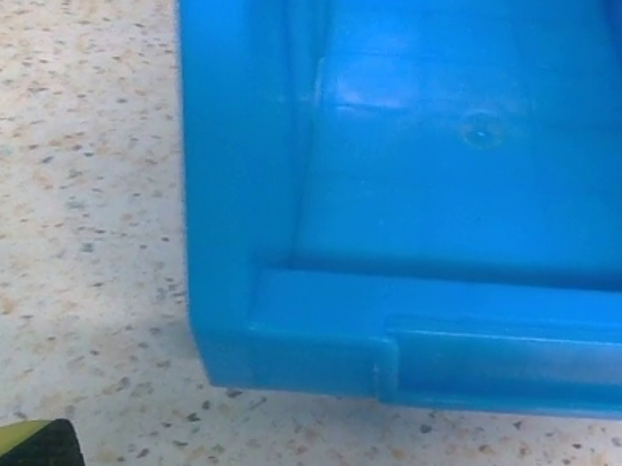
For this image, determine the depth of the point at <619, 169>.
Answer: 21.2 cm
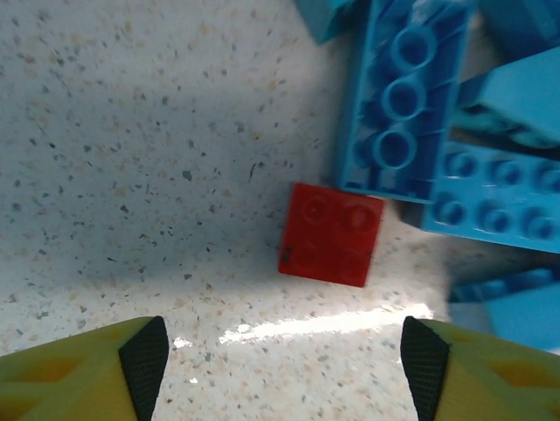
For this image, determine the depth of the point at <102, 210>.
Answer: 13.1 cm
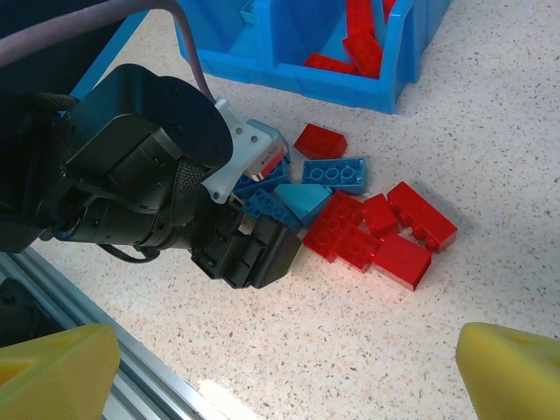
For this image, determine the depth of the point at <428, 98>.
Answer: 36.9 cm
